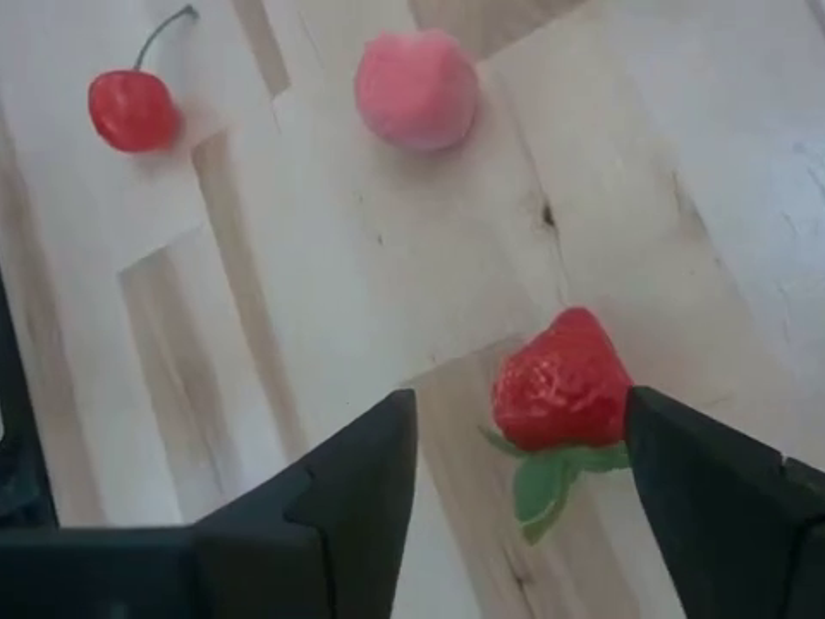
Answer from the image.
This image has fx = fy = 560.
<question>If the hand keeps moving straight where it points, how far until the fingertips are level with the pink round fruit?
A. 21 millimeters B. 48 millimeters C. 32 millimeters D. 14 millimeters</question>
<answer>B. 48 millimeters</answer>
<question>i need the depth for the red strawberry at <564, 380>
A. 198 millimeters B. 114 millimeters</question>
<answer>B. 114 millimeters</answer>
<question>Using the camera on my hand, how far up or down is the pink round fruit from where I point?
A. up: 59 millimeters B. down: 59 millimeters</question>
<answer>A. up: 59 millimeters</answer>
<question>which direction should the robot hand go, and how much, to face the red strawberry at <564, 380> straight on
(Unit: millimeters)</question>
<answer>right: 9 millimeters and up: 2 millimeters</answer>
